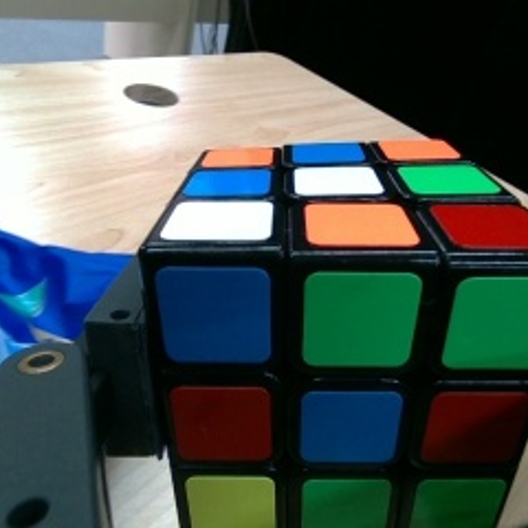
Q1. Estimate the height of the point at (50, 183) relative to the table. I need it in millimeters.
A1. Approx. 0 mm

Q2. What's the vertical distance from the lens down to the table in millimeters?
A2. Approx. 182 mm

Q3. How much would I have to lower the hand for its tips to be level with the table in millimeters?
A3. Approx. 110 mm

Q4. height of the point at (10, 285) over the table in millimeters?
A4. Approx. 22 mm

